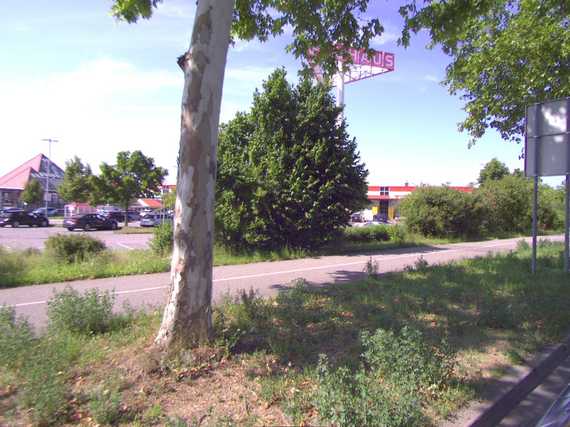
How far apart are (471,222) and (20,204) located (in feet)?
267

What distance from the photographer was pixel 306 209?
1265cm

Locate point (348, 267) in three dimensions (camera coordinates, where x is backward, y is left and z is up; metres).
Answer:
(-9.46, -1.71, -1.41)

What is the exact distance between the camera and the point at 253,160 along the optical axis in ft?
43.1

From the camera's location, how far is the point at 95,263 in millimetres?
8649

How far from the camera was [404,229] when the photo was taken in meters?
18.9

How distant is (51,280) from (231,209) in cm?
550

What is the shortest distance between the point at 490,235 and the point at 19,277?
81.7 feet

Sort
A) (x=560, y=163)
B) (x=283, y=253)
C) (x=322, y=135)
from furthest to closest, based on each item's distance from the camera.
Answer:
1. (x=322, y=135)
2. (x=283, y=253)
3. (x=560, y=163)

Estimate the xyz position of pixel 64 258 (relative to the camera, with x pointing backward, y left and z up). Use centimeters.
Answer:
(-907, 552, -109)

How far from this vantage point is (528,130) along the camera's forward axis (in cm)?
842

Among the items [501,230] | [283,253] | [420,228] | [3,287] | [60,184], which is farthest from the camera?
[60,184]

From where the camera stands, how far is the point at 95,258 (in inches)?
339

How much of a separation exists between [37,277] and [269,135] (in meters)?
8.77

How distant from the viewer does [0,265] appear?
822 cm

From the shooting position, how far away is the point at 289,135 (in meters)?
13.5

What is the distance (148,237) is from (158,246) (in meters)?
0.42

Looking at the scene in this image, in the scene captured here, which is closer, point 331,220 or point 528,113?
point 528,113

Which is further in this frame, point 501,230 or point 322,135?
point 501,230

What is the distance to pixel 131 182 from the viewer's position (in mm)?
30345

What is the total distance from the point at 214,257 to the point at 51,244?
4066mm

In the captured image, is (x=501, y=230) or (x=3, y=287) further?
(x=501, y=230)

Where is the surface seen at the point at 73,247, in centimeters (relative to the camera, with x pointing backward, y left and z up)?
(-927, 542, -84)
